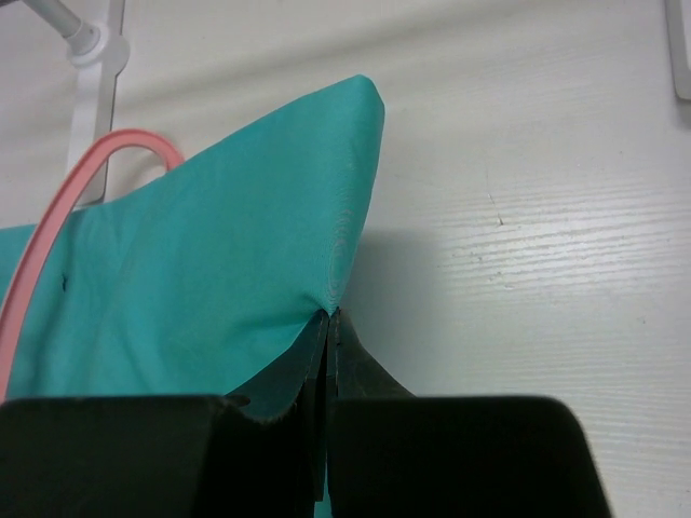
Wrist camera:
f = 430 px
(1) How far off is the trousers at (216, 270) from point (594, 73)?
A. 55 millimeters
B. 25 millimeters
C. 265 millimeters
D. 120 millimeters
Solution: C.
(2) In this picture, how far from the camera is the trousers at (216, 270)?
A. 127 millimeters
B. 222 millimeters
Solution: B.
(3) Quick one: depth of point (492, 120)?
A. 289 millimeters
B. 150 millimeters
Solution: A.
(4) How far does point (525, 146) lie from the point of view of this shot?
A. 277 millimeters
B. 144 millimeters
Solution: A.
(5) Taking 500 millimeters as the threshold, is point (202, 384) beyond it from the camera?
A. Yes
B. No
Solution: B.
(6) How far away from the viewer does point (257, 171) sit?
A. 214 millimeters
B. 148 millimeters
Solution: A.
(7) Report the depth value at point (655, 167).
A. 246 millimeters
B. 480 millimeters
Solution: A.
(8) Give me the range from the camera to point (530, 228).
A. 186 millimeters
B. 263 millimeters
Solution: B.
